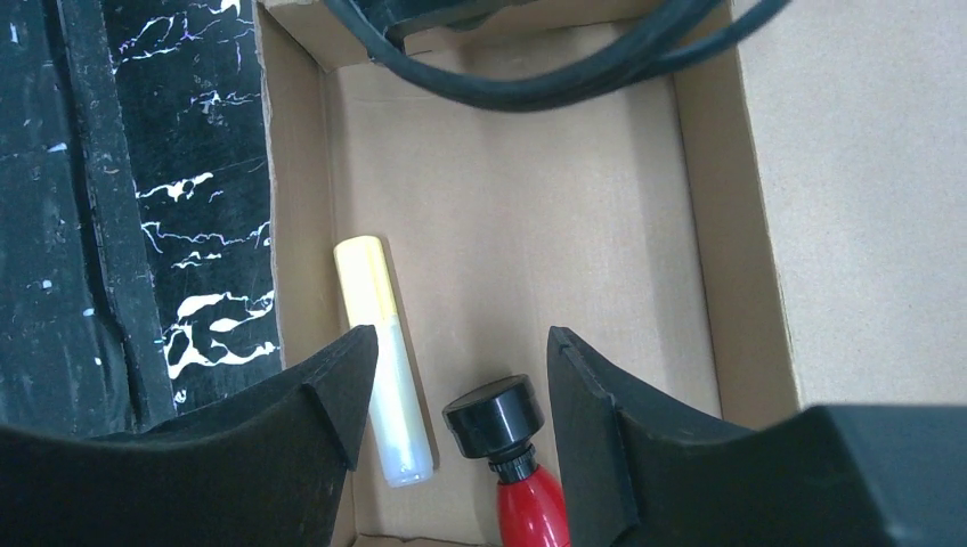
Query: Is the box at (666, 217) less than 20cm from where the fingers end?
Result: yes
